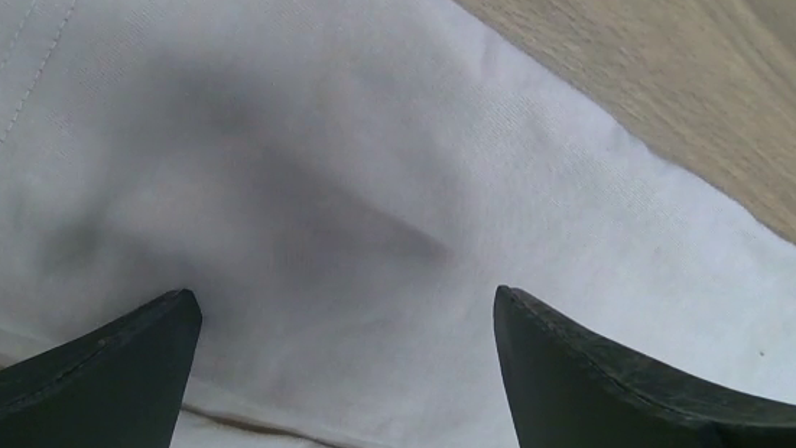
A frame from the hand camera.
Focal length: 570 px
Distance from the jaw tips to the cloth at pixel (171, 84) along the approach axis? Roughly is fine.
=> 3 centimeters
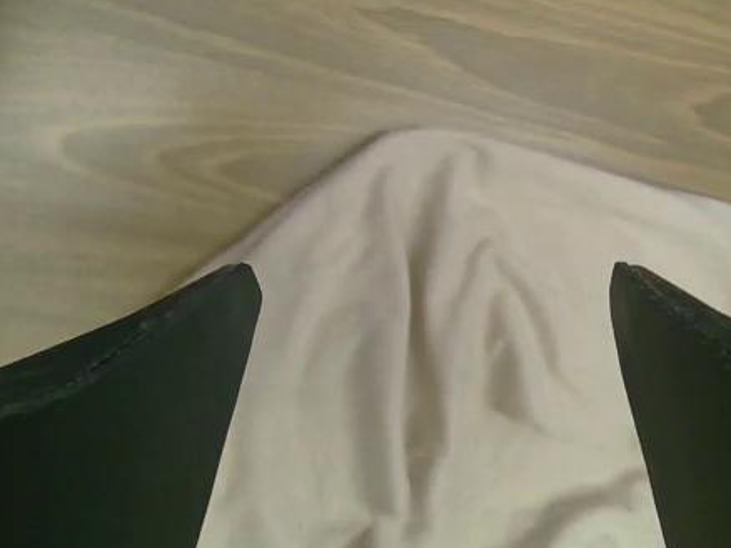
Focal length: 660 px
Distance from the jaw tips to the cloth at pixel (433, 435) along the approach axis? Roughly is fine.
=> 3 centimeters
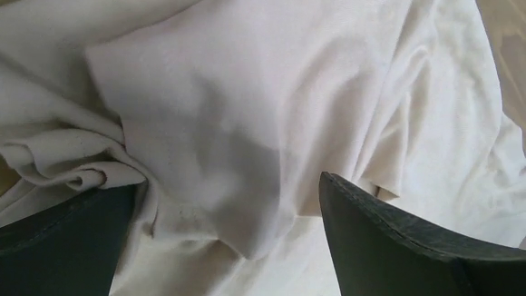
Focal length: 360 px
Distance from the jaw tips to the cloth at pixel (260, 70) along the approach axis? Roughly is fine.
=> 4 centimeters
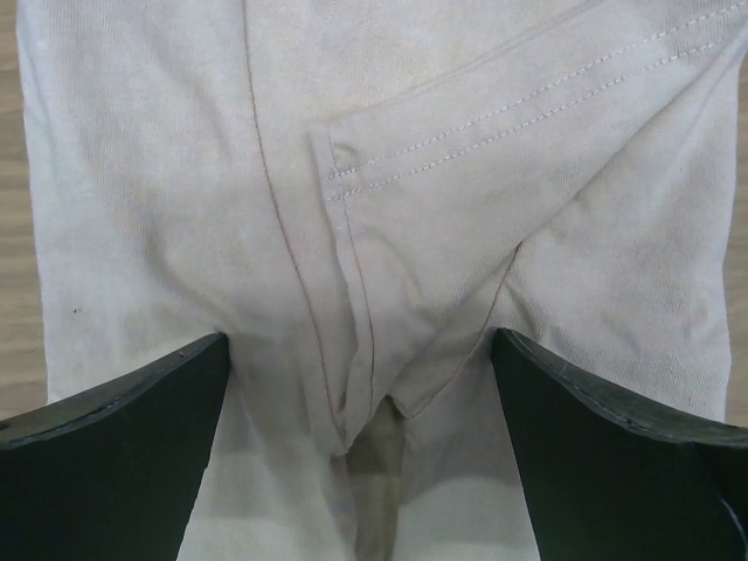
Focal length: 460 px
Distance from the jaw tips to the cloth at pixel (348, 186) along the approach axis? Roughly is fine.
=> 4 centimeters
